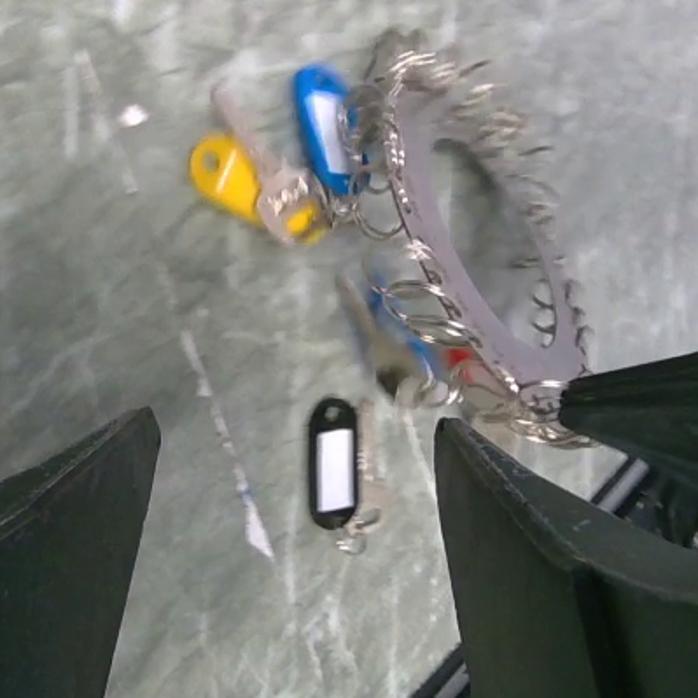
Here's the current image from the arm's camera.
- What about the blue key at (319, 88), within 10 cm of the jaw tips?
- no
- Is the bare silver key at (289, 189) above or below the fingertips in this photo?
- above
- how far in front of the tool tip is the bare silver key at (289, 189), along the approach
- 0.103 m
